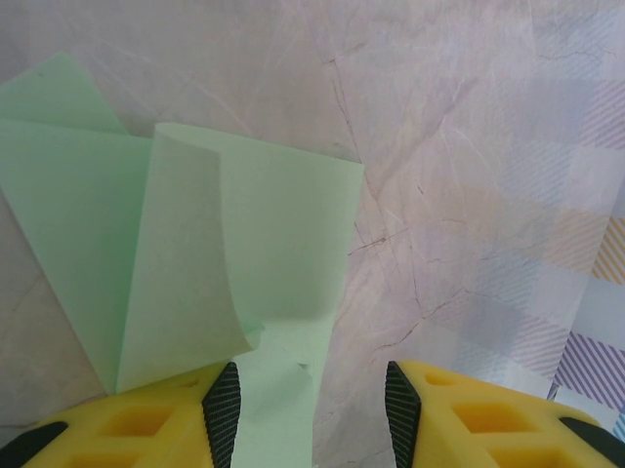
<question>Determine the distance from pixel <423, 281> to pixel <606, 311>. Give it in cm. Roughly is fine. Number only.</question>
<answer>53</answer>
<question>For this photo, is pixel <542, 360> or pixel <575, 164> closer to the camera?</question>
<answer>pixel <575, 164></answer>
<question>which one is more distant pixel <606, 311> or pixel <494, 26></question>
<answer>pixel <606, 311></answer>
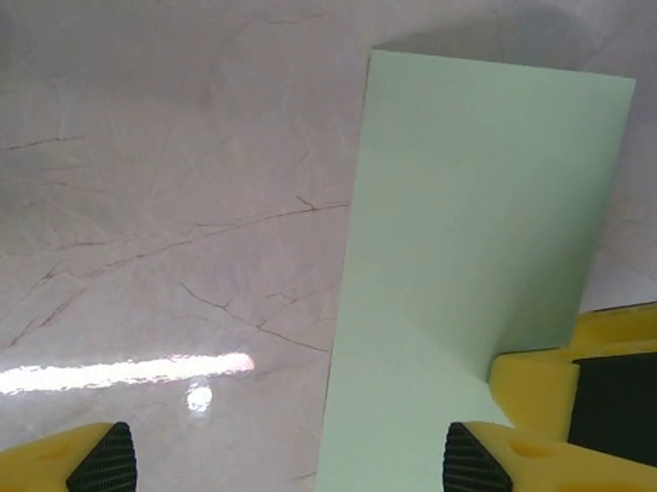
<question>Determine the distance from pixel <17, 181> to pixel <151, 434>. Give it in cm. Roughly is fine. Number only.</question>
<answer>8</answer>
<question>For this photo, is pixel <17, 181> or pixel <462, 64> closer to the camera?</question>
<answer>pixel <17, 181></answer>
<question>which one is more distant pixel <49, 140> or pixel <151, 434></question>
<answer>pixel <151, 434></answer>
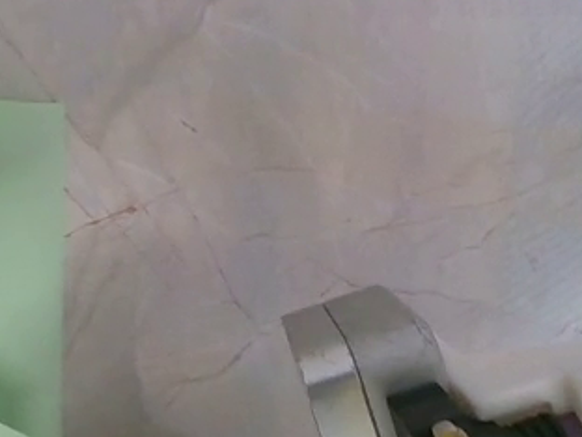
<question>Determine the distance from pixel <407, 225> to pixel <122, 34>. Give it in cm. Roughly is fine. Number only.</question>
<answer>13</answer>
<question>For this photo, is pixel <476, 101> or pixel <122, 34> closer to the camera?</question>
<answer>pixel <122, 34></answer>
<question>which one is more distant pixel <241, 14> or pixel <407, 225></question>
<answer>pixel <407, 225></answer>
